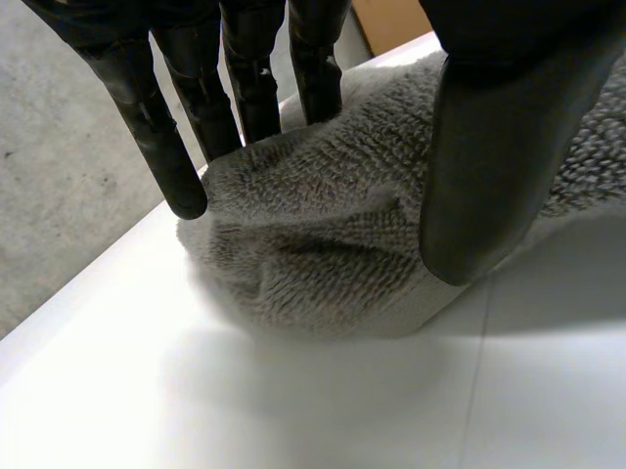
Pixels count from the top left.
[request] Could you estimate how far the surface at (76,140) is from the camera, in cm? Answer in a sentence.
[reply] The camera is 54.6 centimetres from the surface at (76,140).
[request] Seen from the camera, which is farther off, the surface at (144,260) or the surface at (66,375)? Answer in a sentence.
[reply] The surface at (144,260) is the more distant one.
[request] Roughly how far is the surface at (39,287) from the surface at (25,170) in the actual scene, in cm? Answer in a sentence.
[reply] It's about 15.4 centimetres.
